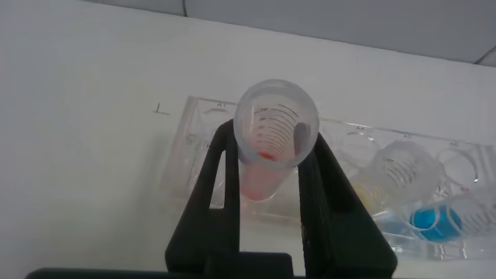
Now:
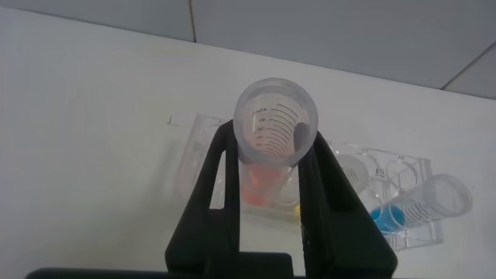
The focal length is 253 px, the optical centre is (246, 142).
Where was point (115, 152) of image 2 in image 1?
[90, 148]
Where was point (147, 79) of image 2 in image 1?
[129, 60]
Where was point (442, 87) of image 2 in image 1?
[476, 61]
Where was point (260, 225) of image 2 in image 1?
[271, 234]
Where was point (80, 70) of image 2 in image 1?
[48, 52]
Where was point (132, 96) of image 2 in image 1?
[111, 80]
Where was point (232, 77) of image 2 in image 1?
[231, 56]
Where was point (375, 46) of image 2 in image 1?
[401, 12]
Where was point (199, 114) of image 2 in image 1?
[192, 99]
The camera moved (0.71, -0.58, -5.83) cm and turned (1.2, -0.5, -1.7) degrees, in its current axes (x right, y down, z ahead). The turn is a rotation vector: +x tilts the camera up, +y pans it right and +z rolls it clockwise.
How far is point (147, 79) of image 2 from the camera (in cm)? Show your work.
Same point in image 1: (129, 60)
Lens distortion: small
Corrected for the turn = (129, 60) rotated by (-1.2, 0.5, 1.7) degrees = (135, 63)
Shift in y = 63 - 79 = -16 px
Pixels from centre = 63 - 142 = -79 px
Depth = (focal length * move down - pixels from centre * move ahead) / shift = (253 * (-0.58) - (-79) * (-5.83)) / (-16) = (-146.74 - 460.57) / (-16) = -607.31 / (-16) = 38.0 cm
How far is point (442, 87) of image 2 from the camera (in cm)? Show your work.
Same point in image 1: (476, 61)
Lens distortion: small
Corrected for the turn = (476, 61) rotated by (-1.2, 0.5, 1.7) degrees = (481, 73)
Shift in x = 481 - 442 = 39 px
Pixels from centre = 481 - 246 = 235 px
Depth = (focal length * move right - pixels from centre * move ahead) / shift = (253 * 0.71 - 235 * (-5.83)) / 39 = (179.63 - (-1370.05)) / 39 = 1549.68 / 39 = 39.7 cm
